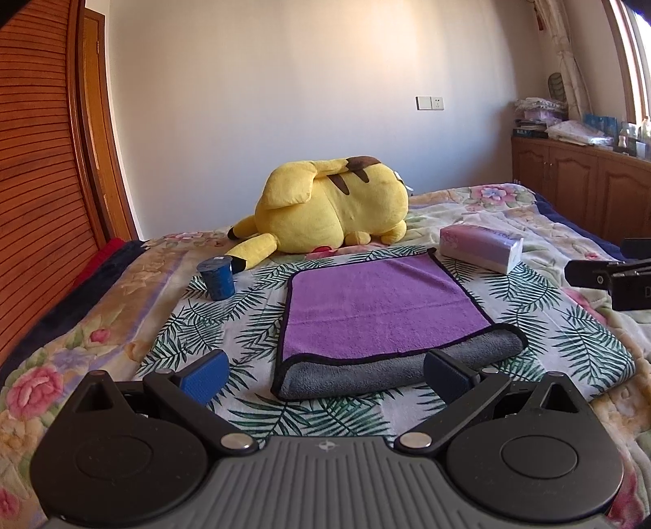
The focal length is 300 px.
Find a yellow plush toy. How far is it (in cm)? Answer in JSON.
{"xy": [334, 207], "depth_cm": 68.7}
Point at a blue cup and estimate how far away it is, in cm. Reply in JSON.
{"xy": [217, 279], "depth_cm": 49.3}
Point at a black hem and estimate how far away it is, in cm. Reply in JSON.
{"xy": [388, 356], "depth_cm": 32.2}
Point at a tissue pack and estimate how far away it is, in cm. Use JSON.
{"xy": [480, 246], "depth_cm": 48.9}
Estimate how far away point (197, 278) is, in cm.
59.4
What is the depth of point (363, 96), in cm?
141.6
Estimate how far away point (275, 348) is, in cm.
37.0
